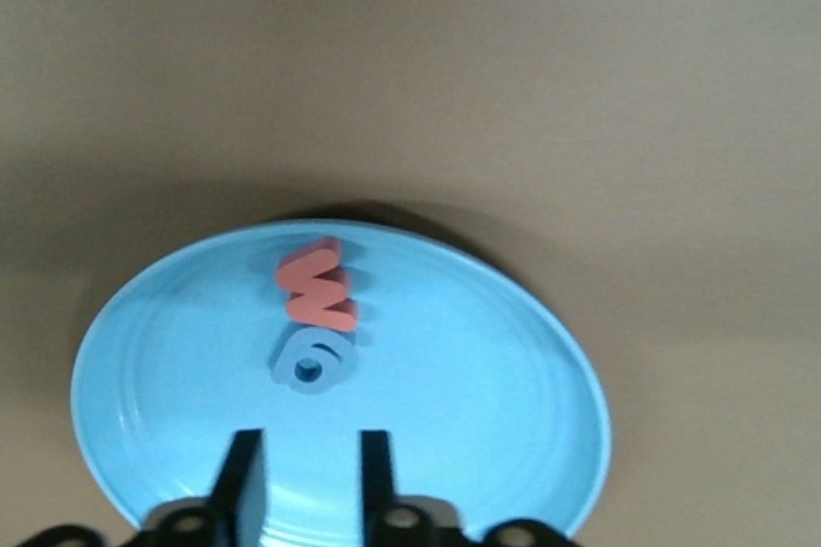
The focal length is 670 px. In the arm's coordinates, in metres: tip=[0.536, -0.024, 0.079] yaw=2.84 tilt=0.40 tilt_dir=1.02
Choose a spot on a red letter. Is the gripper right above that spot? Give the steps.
Red letter: pixel (317, 286)
Going straight down, the gripper lands at: (343, 292)
Offset right in the image ≈ -0.008 m
Offset up in the image ≈ 0.003 m
Image right, in the arm's axes = (cos(yaw), sin(yaw)) = (cos(2.84), sin(2.84)) = (-0.955, 0.297)
Image up, in the arm's axes = (-sin(yaw), cos(yaw)) = (-0.297, -0.955)
Move = offset right * image right + offset up * image up = -0.008 * (-0.955, 0.297) + 0.003 * (-0.297, -0.955) = (0.007, -0.005) m
New position = tip + move = (0.536, -0.024) + (0.007, -0.005) = (0.543, -0.029) m
Distance to move = sqrt(0.007^2 + (-0.005)^2) = 0.009 m
Lined up (within 0.02 m)? 0.009 < 0.02, so yes
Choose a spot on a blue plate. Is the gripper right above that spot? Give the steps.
Blue plate: pixel (489, 410)
Going straight down, the gripper lands at: (343, 292)
Offset right in the image ≈ 0.055 m
Offset up in the image ≈ -0.056 m
Image right, in the arm's axes = (cos(yaw), sin(yaw)) = (cos(2.84), sin(2.84)) = (-0.955, 0.297)
Image up, in the arm's axes = (-sin(yaw), cos(yaw)) = (-0.297, -0.955)
Move = offset right * image right + offset up * image up = 0.055 * (-0.955, 0.297) + (-0.056) * (-0.297, -0.955) = (-0.036, 0.070) m
New position = tip + move = (0.536, -0.024) + (-0.036, 0.070) = (0.500, 0.046) m
Distance to move = sqrt((-0.036)^2 + 0.070^2) = 0.079 m
Lined up (within 0.02 m)? 0.079 >= 0.02, so no
